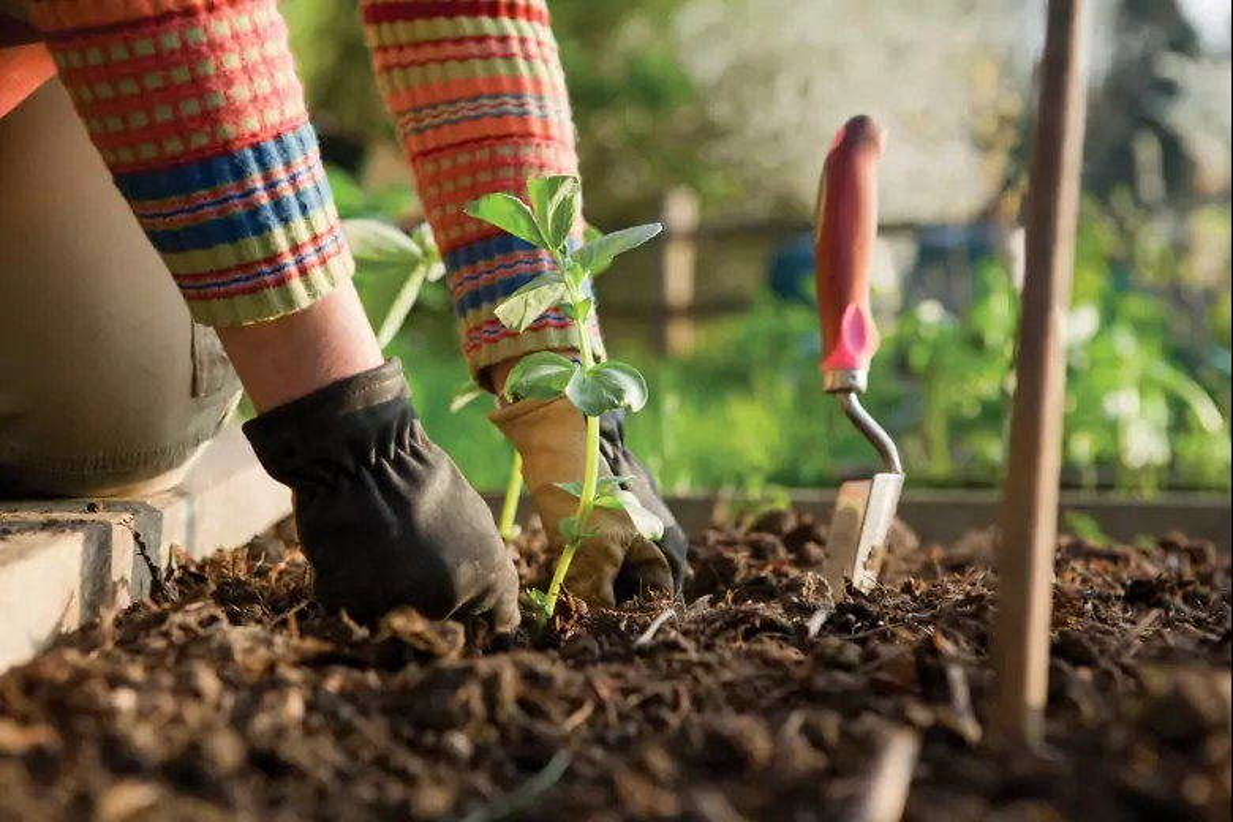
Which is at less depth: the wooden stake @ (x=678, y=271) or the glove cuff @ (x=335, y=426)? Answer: the glove cuff
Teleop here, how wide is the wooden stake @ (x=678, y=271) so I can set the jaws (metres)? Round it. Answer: 0.07 metres
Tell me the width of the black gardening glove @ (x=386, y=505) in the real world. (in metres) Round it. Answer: 0.09 metres
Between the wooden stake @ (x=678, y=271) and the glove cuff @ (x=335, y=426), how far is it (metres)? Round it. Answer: 3.11 metres
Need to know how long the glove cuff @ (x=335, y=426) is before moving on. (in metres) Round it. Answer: 0.08 metres
